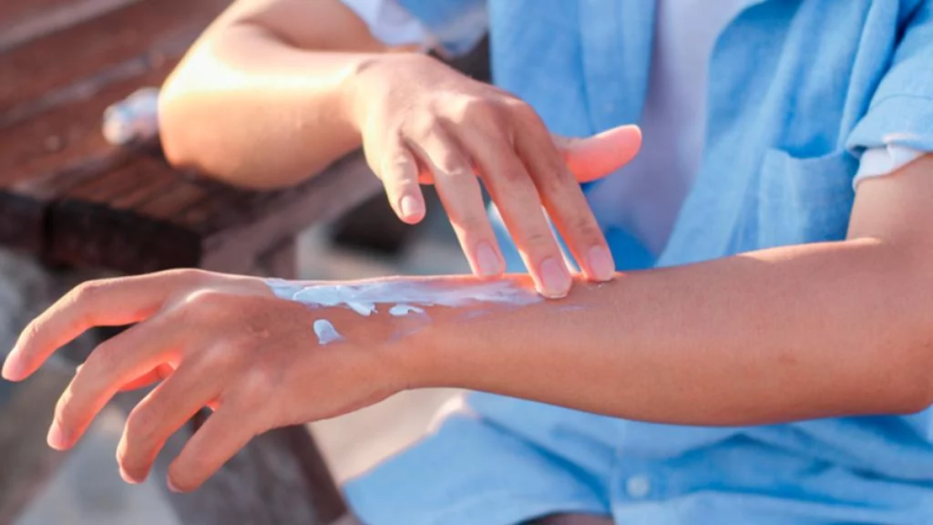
What depth does the camera see the shirt chest pocket located at (x=804, y=198) at? A rough figure will do.
Answer: Roughly 128 centimetres.
Which is the more faraway one, the surface at (x=24, y=214) or the surface at (x=331, y=324)?
Answer: The surface at (x=24, y=214).
What's the distance to the surface at (x=523, y=66) from the camera position? A rough figure will do.
Answer: Roughly 149 centimetres.
Length of the straight line joining the surface at (x=24, y=214) and the shirt chest pocket located at (x=804, y=198)? A rough figure will do.
Answer: Roughly 70 centimetres.
Say the depth of the surface at (x=750, y=334). A rough figure will do.
Answer: Roughly 119 centimetres.
